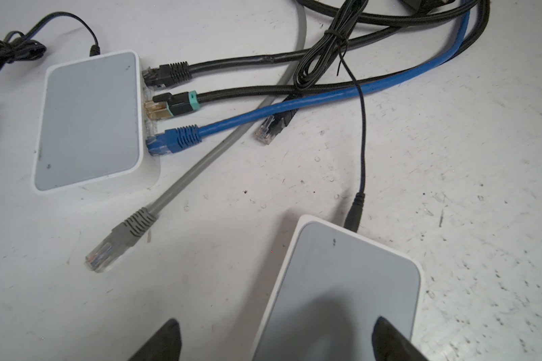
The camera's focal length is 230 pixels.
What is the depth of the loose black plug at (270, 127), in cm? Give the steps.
Actual size ≈ 3.0 cm
Opposite edges: (258, 140), (289, 110)
Size in pixels = √((289 − 258)² + (140 − 110)²) = 43 px
Depth = focal length × actual size / size in pixels = 230 × 3.0 / 43 = 16.0 cm
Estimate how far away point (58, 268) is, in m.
0.143
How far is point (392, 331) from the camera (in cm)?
8.3
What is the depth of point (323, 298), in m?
0.113
